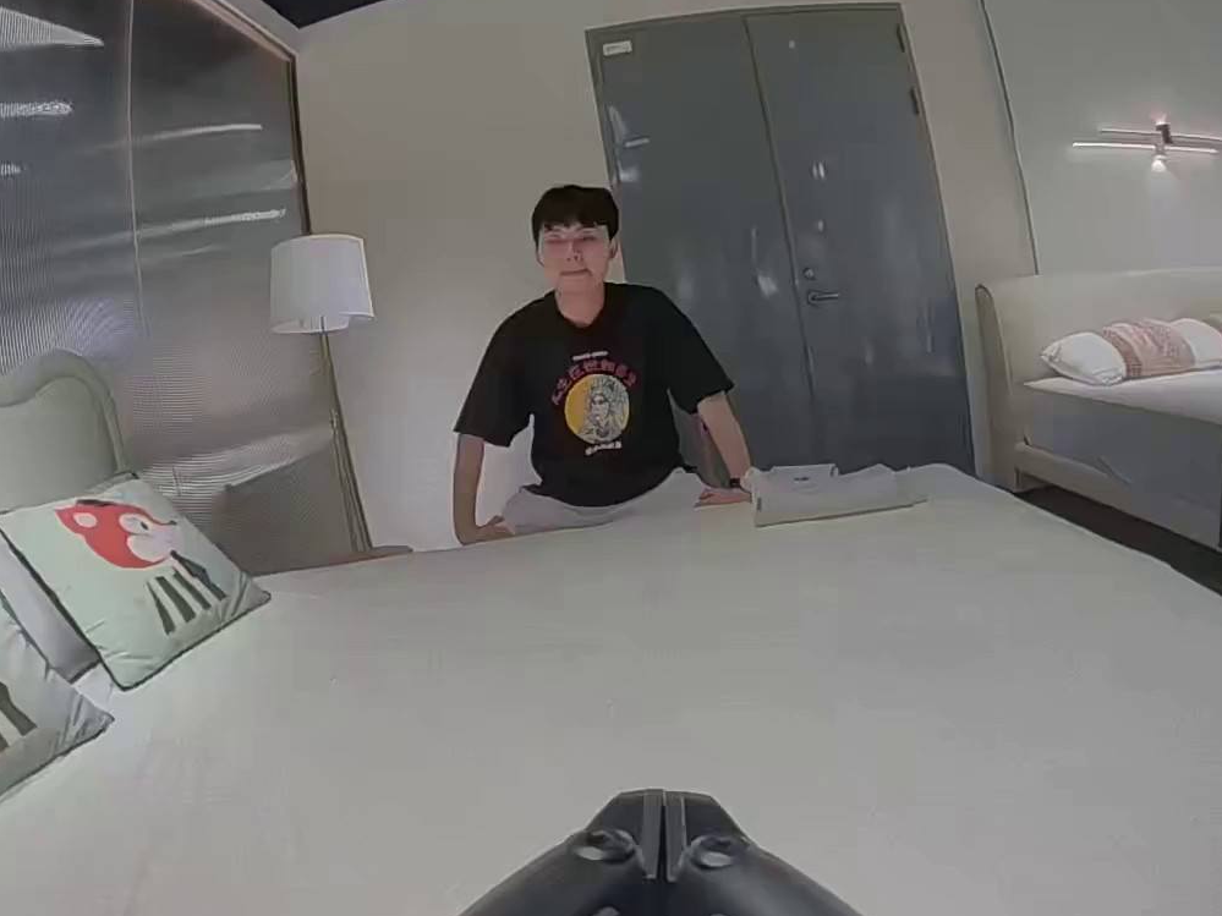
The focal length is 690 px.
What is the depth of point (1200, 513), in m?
1.61
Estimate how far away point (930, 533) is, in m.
1.01
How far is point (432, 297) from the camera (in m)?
2.81
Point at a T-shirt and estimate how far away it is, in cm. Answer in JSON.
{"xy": [596, 385], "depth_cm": 158.5}
